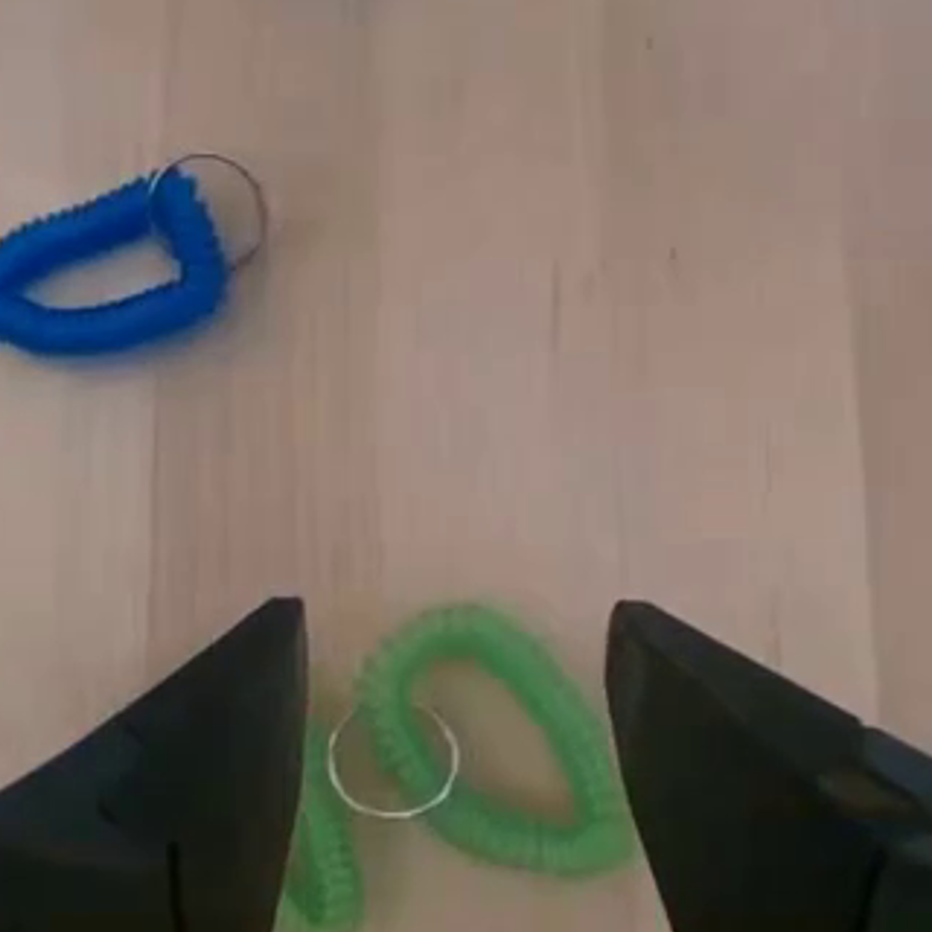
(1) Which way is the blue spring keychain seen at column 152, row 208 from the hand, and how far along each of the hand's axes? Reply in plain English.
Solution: It needs 6 cm left, 4 cm up and 11 cm forward.
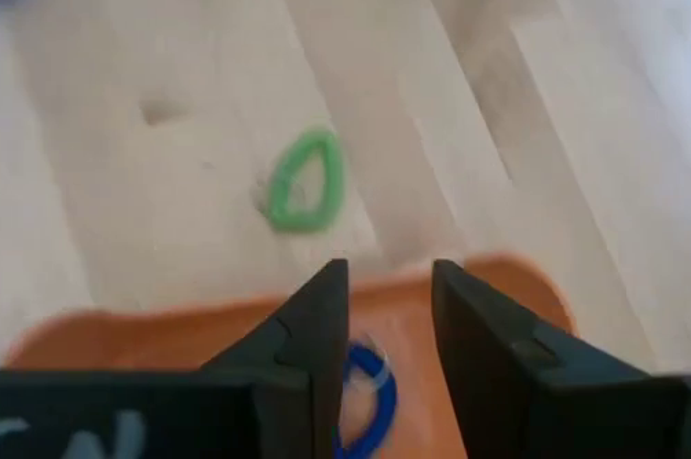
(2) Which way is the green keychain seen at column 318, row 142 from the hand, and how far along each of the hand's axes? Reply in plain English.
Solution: It needs 3 cm left, 0 cm up and 15 cm forward.
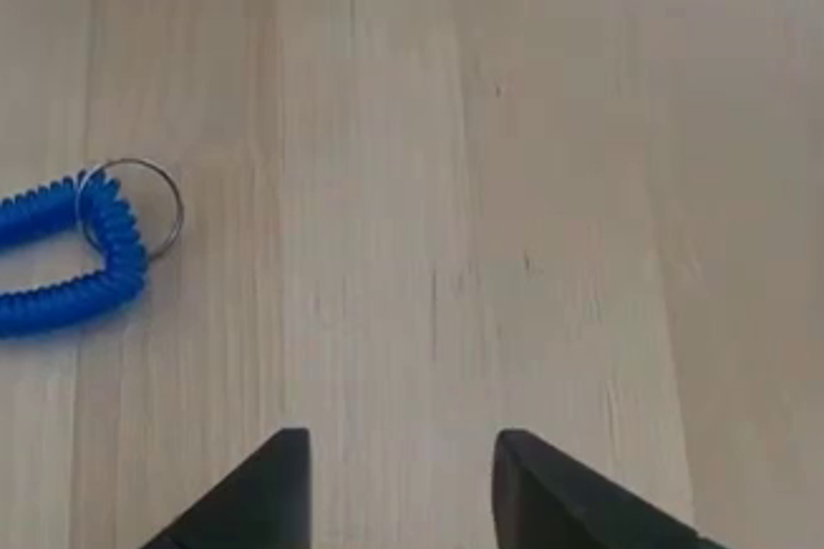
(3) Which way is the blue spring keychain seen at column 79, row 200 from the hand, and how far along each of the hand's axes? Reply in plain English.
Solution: It needs 7 cm left, 2 cm up and 9 cm forward.
